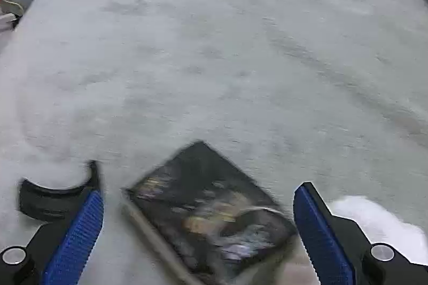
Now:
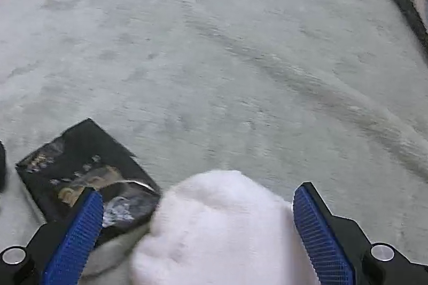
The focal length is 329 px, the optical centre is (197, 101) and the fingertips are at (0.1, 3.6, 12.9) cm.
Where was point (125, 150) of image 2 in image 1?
[245, 175]
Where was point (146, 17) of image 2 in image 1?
[226, 30]
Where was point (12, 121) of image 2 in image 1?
[96, 135]
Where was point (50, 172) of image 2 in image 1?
[168, 199]
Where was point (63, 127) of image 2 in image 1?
[167, 148]
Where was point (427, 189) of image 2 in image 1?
out of view
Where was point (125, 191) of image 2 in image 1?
[260, 218]
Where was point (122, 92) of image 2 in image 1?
[218, 110]
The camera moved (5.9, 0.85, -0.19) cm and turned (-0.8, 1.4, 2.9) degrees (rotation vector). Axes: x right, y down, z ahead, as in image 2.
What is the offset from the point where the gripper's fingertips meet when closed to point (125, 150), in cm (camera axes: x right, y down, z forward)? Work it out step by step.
Same point in image 1: (245, 175)
Lens distortion: small
With the camera's turn undone = (245, 175) rotated by (0.8, -1.4, -2.9) degrees = (240, 168)
Shift in x = 240 - 125 = 115 px
Pixels from centre = 240 - 197 = 43 px
Depth = (focal length * move right - pixels from centre * move ahead) / shift = (329 * 5.9 - 43 * (-0.19)) / 115 = (1941.1 - (-8.17)) / 115 = 1949.27 / 115 = 17.0 cm
Right of the camera = (x - centre x) * depth / focal length = (125 - 197) * 17.0 / 329 = -3.7 cm
Down from the camera = (y - centre y) * depth / focal length = (150 - 101) * 17.0 / 329 = 2.5 cm
Offset = (right, down, depth) - fingertips = (-3.7, 2.5, 17.0) - (0.1, 3.6, 12.9) = (-3.8, -1.1, 4.1) cm
Between the fingers? no
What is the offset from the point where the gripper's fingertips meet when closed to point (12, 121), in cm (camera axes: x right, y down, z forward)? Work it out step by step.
Same point in image 1: (96, 135)
Lens distortion: too large to triangulate
Depth by eye ≈ 20.5 cm
Right of the camera ≈ -13.1 cm
Down from the camera ≈ 1.4 cm
Offset = (right, down, depth) - fingertips = (-13.1, 1.4, 20.5) - (0.1, 3.6, 12.9) = (-13.2, -2.2, 7.6) cm
Between the fingers? no
